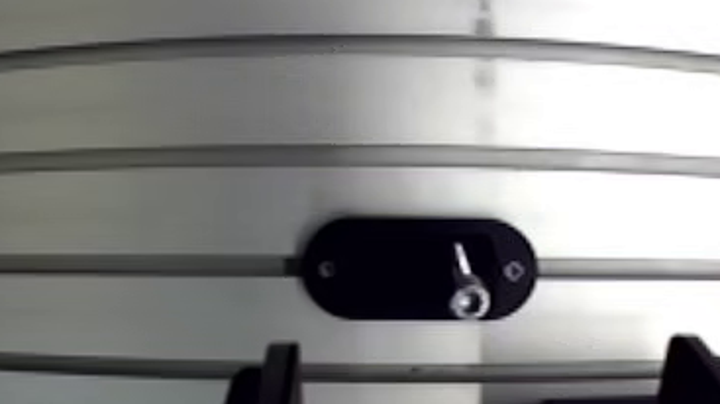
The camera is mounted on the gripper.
**how far away is the black oval holder from the camera in this shot
Round it. Use a full sentence.**
From the viewpoint of this photo, the black oval holder is 33 centimetres away.

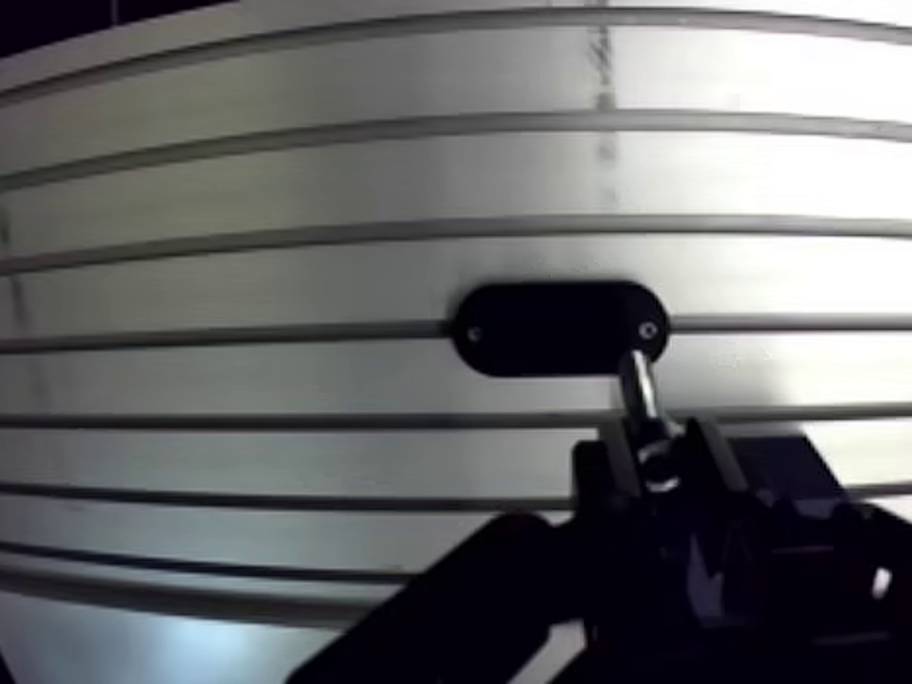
**how far away is the black holder from the camera in this shot
Round it. Use a full sentence.**
From the viewpoint of this photo, the black holder is 36 centimetres away.

